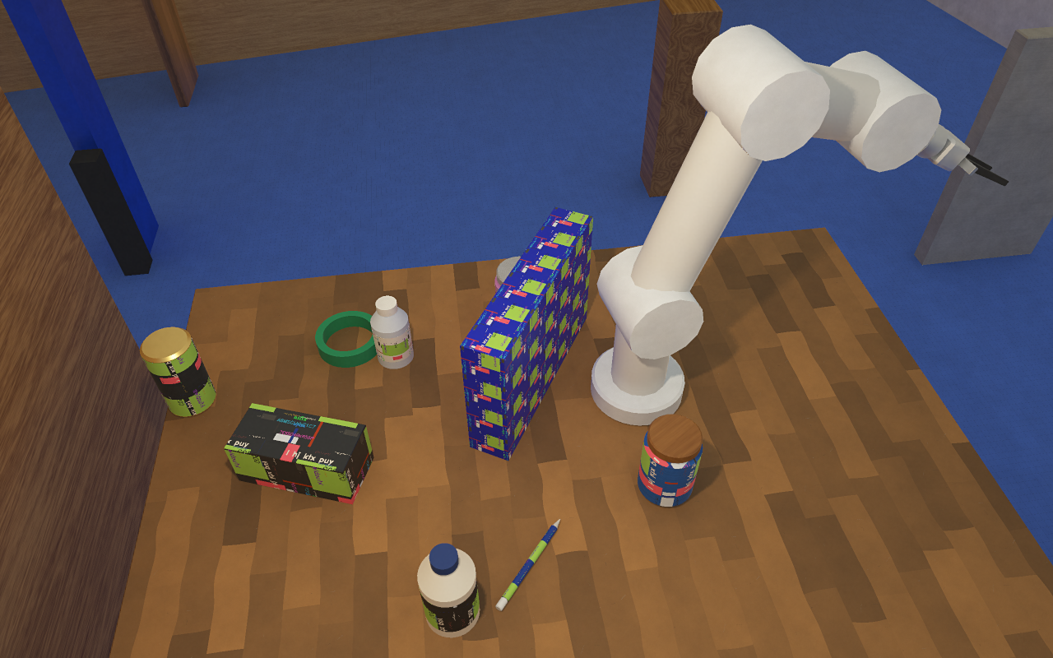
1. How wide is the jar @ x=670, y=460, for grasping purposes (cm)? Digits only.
6.8
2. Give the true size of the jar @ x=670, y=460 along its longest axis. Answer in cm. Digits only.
11.9
